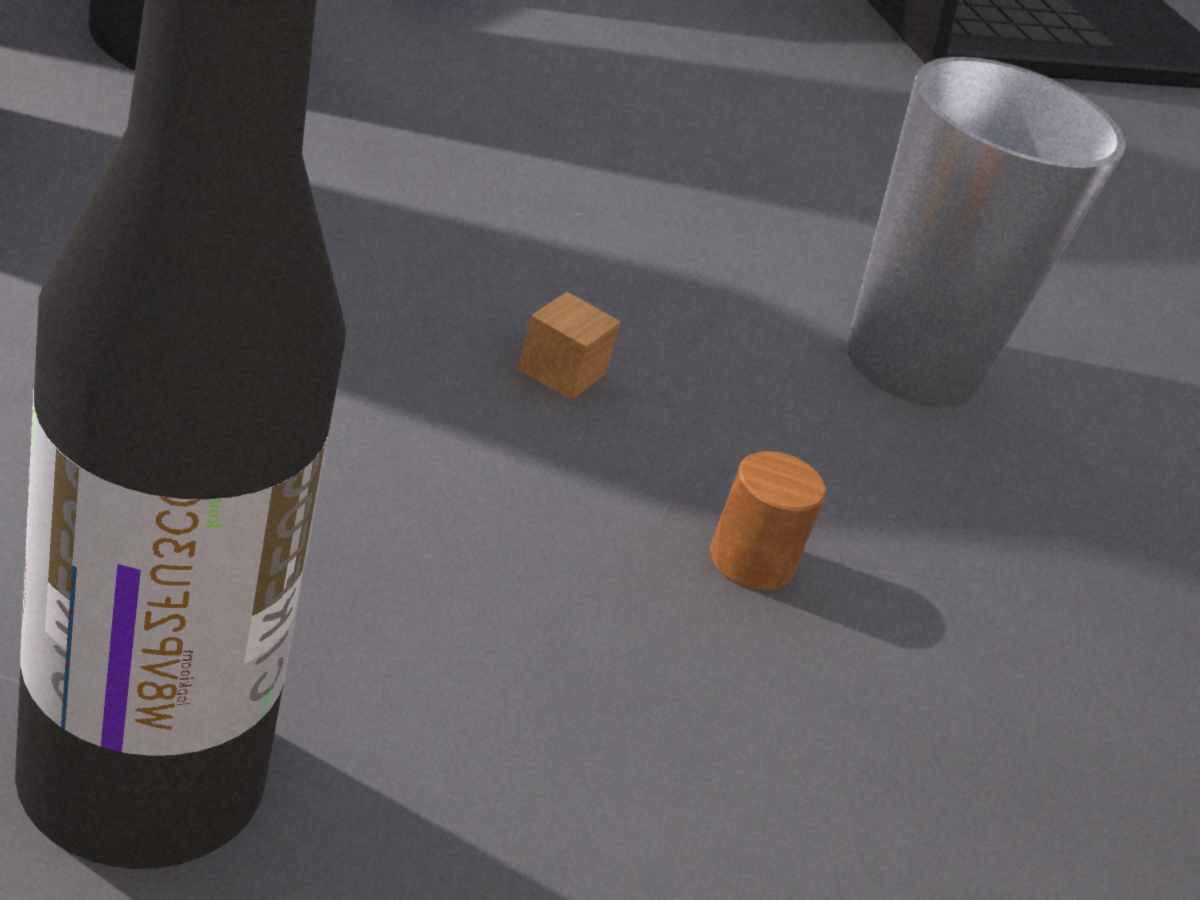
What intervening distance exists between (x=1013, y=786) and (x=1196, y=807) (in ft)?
0.189

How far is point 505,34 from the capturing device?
807 millimetres

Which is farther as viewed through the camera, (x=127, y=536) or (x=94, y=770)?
(x=94, y=770)

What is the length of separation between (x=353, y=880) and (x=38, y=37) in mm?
423

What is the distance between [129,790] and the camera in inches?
15.45

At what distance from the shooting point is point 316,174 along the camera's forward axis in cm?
67.1

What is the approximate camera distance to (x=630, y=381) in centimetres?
61.3

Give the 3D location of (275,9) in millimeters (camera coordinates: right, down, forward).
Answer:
(-55, -75, 298)

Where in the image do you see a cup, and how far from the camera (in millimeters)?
(973, 222), 591 millimeters

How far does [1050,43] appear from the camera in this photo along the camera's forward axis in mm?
926

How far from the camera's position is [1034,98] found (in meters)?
0.631

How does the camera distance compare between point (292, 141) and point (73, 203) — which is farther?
point (73, 203)

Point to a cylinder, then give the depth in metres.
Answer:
(767, 520), 0.524 metres

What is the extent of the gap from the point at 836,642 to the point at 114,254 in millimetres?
280

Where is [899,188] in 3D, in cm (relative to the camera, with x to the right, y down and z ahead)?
(10.4, -9.1, 61.0)

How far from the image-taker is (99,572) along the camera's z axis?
354 mm

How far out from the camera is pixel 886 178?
784mm

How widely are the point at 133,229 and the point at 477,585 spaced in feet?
0.707

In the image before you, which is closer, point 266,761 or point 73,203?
point 266,761
